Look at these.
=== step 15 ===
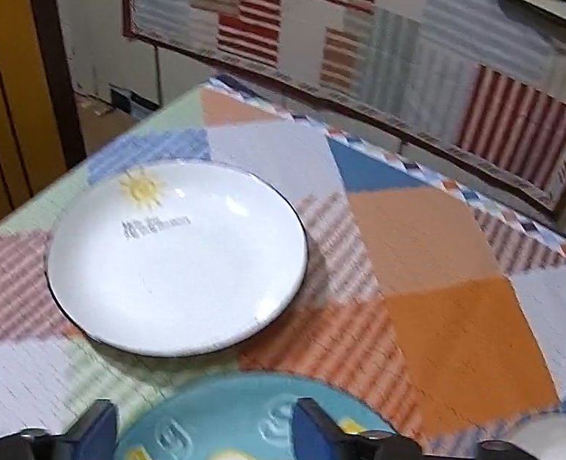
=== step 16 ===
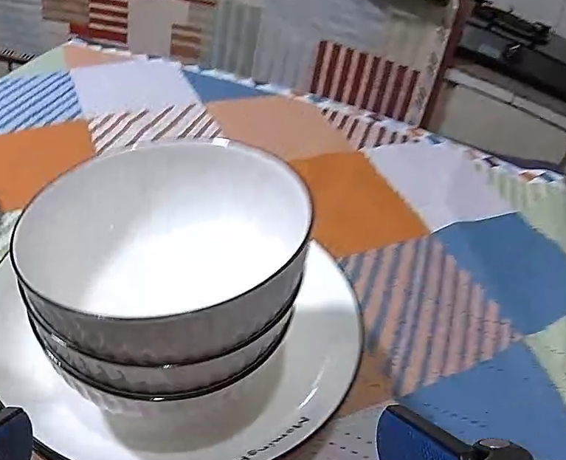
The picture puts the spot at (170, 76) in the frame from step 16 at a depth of 59.8 cm.
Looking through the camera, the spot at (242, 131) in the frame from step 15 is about 57.6 cm away.
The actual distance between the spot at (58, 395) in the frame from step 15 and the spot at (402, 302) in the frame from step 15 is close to 27.1 cm.
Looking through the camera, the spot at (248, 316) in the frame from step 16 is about 18.6 cm away.
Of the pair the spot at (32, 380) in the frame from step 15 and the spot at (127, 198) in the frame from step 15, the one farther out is the spot at (127, 198) in the frame from step 15.
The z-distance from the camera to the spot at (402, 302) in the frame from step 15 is 43.2 cm.
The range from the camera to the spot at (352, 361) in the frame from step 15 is 38.9 cm.
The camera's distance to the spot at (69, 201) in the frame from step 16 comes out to 22.8 cm.
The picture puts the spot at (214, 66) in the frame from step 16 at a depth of 138.1 cm.
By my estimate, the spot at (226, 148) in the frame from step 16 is 24.7 cm from the camera.
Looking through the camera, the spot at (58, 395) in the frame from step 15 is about 34.7 cm away.
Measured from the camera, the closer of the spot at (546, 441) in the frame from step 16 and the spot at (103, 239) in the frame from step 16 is the spot at (103, 239) in the frame from step 16.
